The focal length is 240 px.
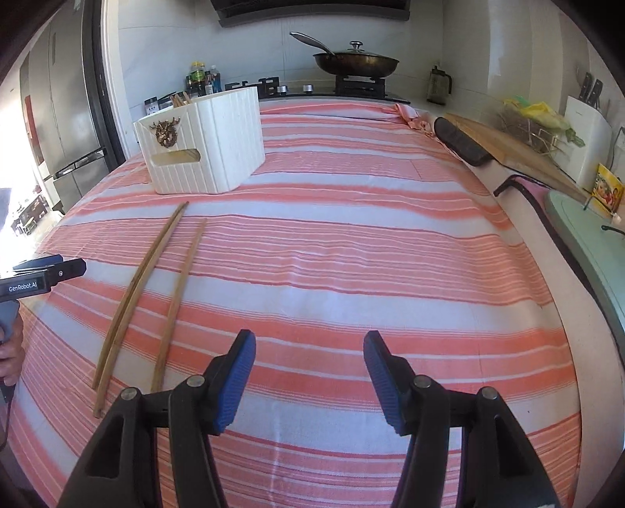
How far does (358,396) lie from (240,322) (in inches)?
3.56

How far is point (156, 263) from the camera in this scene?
198mm

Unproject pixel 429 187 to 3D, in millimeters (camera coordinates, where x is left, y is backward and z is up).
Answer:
(-156, -268, 106)

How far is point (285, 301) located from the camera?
6.59 inches

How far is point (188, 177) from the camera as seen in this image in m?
0.27

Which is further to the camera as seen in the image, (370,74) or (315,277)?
(370,74)

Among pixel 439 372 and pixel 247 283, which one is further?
pixel 247 283

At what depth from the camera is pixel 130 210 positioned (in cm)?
28.0

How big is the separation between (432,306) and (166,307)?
202 mm

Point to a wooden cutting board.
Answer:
(508, 145)

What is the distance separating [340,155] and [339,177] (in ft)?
0.27

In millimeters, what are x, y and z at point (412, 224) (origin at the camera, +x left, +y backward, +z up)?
(-104, -221, 46)

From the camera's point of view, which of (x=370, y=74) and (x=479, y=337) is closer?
(x=479, y=337)

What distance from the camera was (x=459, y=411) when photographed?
0.06m

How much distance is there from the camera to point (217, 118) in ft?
0.70

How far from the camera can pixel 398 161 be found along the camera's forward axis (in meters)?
0.33

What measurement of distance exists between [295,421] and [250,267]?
122mm

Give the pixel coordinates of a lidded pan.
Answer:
(356, 63)

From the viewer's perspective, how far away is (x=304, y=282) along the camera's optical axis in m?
0.18
